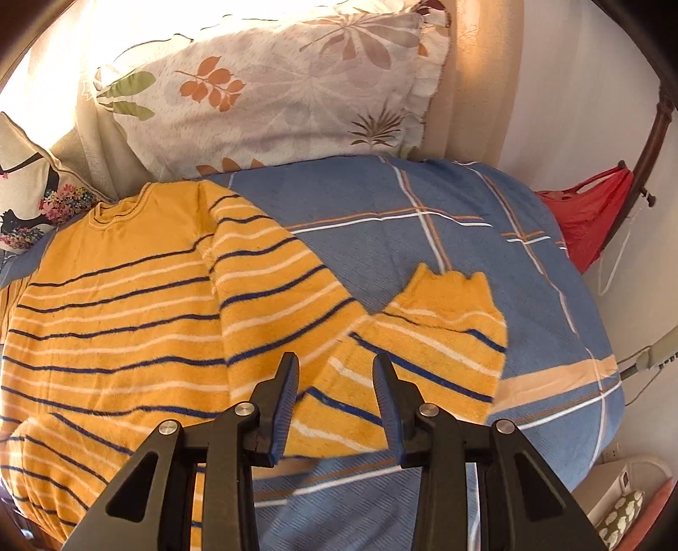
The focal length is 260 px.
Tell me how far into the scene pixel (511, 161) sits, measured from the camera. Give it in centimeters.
It's about 39.3 cm away.
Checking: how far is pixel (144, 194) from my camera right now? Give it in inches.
11.2 in from the camera.
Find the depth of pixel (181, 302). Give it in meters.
Looks like 0.211 m.
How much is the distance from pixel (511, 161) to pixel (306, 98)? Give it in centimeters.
Estimated: 42.1 cm.
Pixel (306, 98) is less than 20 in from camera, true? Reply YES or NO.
YES.
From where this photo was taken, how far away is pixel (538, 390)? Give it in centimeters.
Somewhere near 15.9 cm.
